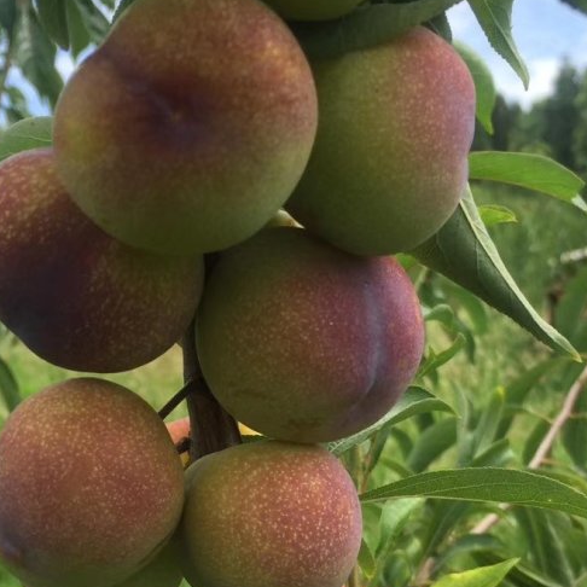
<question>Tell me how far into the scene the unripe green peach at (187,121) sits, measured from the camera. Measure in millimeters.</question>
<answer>around 321 mm</answer>
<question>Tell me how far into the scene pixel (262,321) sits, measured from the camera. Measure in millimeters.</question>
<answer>around 350 mm</answer>
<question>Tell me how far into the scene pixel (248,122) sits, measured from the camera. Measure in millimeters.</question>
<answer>around 320 mm</answer>
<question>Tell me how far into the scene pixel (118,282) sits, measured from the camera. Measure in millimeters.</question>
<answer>around 343 mm</answer>
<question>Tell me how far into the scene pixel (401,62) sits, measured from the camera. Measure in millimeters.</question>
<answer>around 341 mm</answer>
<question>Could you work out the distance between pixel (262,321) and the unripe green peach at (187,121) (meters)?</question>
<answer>around 0.046 m</answer>
